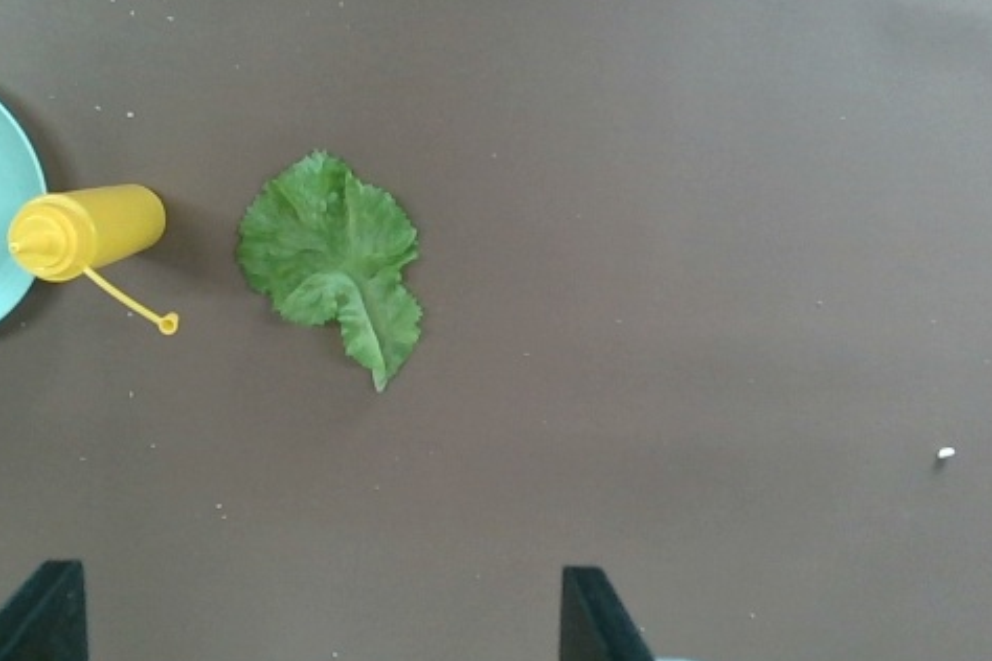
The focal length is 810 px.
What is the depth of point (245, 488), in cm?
61.1
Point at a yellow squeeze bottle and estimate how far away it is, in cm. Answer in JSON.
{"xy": [65, 235], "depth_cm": 42.8}
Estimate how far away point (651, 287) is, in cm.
57.8
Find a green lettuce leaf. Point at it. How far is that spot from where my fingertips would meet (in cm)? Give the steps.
Where the fingertips would meet: pixel (331, 585), depth ≈ 16.4 cm
Green lettuce leaf: pixel (325, 239), depth ≈ 56.6 cm
Ahead = object depth - fingertip depth = 56.6 - 16.4 = 40.2 cm
Right of the fingertips ≈ -3.0 cm
Down from the fingertips ≈ -9.5 cm
Total distance = √(ahead² + right² + down²) = √(40.2² + (-3.0)² + (-9.5)²) = 41.4 cm
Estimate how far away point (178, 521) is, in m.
0.617
